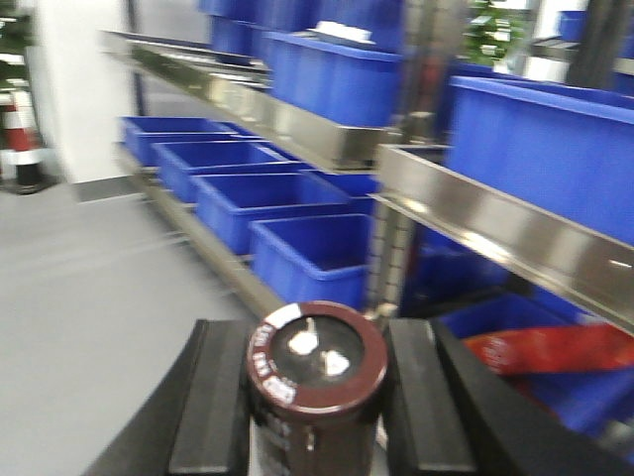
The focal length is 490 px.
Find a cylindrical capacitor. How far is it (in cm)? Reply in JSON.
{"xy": [315, 356], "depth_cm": 10.8}
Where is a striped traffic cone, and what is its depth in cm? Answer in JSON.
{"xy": [25, 169], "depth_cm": 251.5}
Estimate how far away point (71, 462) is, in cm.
122.7
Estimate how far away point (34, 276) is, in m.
1.94
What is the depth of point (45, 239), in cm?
220.6
